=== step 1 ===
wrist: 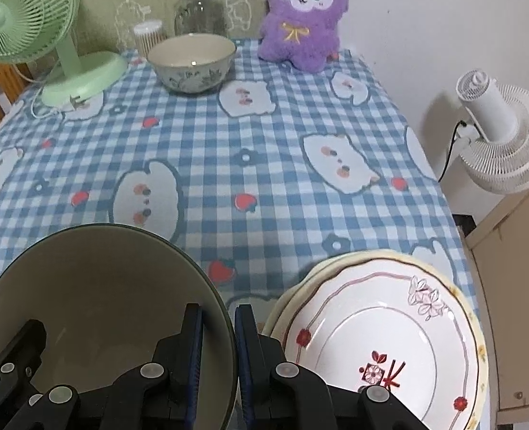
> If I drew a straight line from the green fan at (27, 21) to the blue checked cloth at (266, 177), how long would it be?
37.8 cm
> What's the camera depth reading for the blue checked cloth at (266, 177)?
32.1 cm
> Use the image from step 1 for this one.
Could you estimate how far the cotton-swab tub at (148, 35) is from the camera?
41.5 cm
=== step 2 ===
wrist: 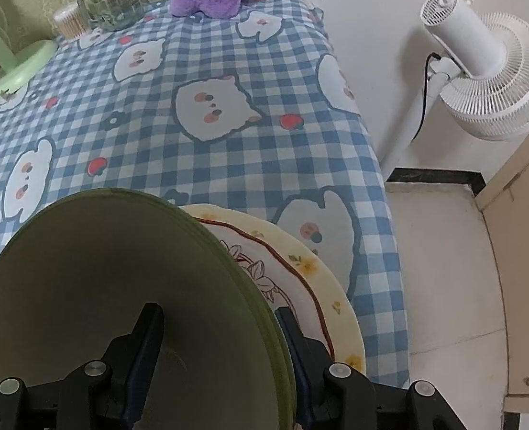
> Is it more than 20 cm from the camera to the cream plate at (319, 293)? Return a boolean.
false
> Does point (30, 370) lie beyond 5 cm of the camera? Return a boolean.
true
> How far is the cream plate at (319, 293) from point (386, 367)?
8.5 cm
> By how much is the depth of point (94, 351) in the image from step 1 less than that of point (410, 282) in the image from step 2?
80.0 cm
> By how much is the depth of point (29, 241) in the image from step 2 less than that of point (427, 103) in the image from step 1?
58.3 cm
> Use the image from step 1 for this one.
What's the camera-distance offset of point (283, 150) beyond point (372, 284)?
13.5 cm
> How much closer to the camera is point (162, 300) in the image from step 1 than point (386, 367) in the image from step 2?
4.0 cm
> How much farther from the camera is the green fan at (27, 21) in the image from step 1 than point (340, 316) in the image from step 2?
7.2 cm
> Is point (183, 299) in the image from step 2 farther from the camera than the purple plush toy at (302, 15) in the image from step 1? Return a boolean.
false
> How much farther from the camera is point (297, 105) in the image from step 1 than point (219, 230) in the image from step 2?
23.7 cm
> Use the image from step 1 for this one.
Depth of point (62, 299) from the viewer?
12.8 cm
